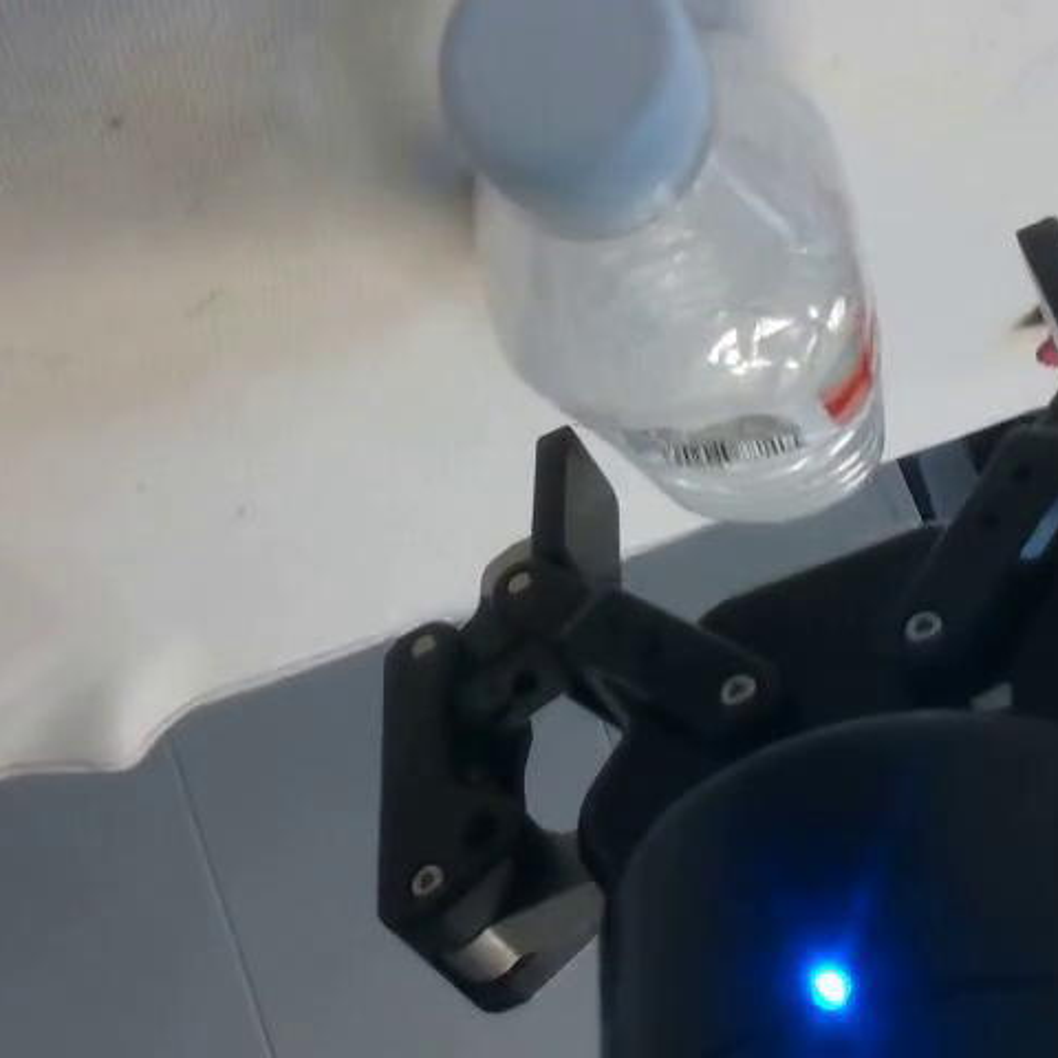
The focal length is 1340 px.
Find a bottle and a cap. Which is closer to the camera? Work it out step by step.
Bottle: pixel (677, 281), depth ≈ 19.5 cm
Cap: pixel (578, 100), depth ≈ 15.8 cm
Depths: 15.8 < 19.5
Closer: cap
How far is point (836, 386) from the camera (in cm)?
23.6
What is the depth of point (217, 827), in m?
1.237
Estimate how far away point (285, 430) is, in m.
0.342
